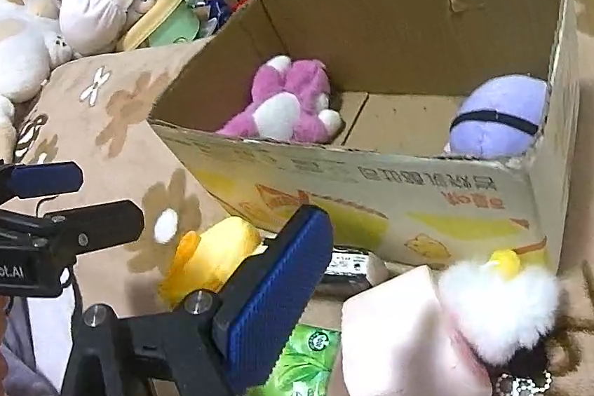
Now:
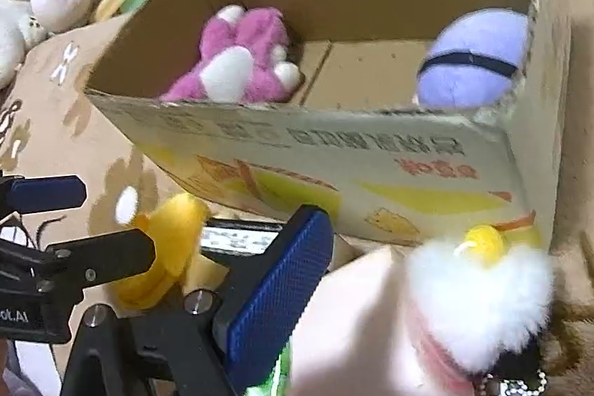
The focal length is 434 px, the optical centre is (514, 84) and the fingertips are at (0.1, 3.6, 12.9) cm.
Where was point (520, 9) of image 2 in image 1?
[538, 76]
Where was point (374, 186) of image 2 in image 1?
[418, 215]
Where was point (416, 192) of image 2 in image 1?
[454, 220]
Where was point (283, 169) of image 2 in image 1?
[342, 200]
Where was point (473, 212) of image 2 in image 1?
[497, 238]
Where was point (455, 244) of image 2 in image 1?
[481, 263]
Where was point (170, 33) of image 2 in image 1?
[224, 76]
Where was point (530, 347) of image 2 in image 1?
[539, 348]
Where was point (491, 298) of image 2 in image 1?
[510, 304]
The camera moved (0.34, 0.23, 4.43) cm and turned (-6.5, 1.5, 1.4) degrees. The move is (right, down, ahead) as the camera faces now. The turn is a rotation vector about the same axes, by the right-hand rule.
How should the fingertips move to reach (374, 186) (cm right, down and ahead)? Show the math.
In image 1: (418, 215)
Lens distortion: too large to triangulate
Depth by eye ≈ 14.0 cm
Right of the camera ≈ -4.8 cm
Down from the camera ≈ 3.5 cm
Offset = (right, down, depth) - fingertips = (-4.8, 3.5, 14.0) - (0.1, 3.6, 12.9) = (-4.9, -0.1, 1.1) cm
Between the fingers? maybe
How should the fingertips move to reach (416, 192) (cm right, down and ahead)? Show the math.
In image 1: (454, 220)
Lens distortion: small
Corrected for the turn = (454, 220) rotated by (6.5, -1.5, -1.4) degrees = (447, 169)
Parallax in x = 447 - 416 = 31 px
Pixels from centre = 447 - 514 = -67 px
Depth = (focal length × move right - pixels from centre × move ahead) / parallax = (434 × 0.34 - (-67) × 4.43) / 31 = (147.56 - (-296.81)) / 31 = 444.37 / 31 = 14.3 cm
Right of the camera ≈ -3.4 cm
Down from the camera ≈ 3.7 cm
Offset = (right, down, depth) - fingertips = (-3.4, 3.7, 14.3) - (0.1, 3.6, 12.9) = (-3.5, 0.1, 1.4) cm
Between the fingers? maybe
